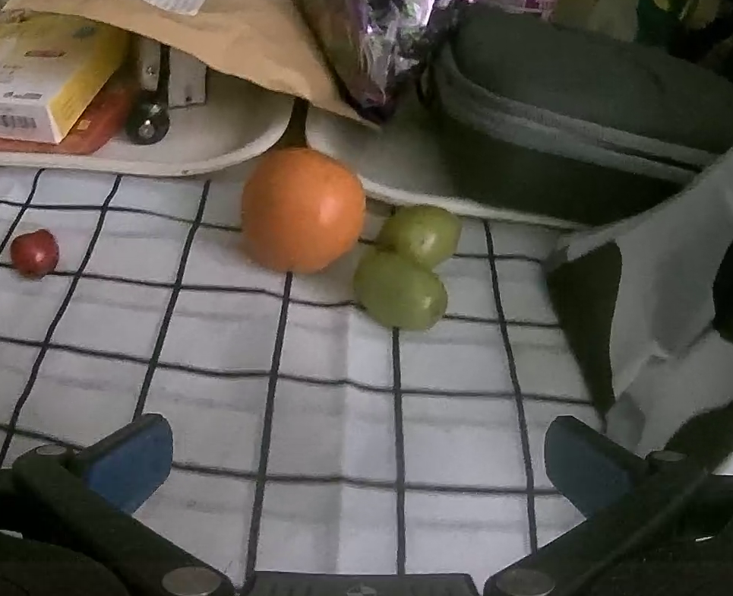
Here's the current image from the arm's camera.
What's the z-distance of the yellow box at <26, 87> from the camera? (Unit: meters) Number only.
0.26
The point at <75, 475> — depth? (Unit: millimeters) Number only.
84
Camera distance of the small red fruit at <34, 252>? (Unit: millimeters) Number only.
213
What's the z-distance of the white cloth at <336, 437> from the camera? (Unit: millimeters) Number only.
193
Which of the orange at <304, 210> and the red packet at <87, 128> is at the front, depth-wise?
orange
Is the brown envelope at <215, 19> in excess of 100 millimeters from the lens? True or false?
true
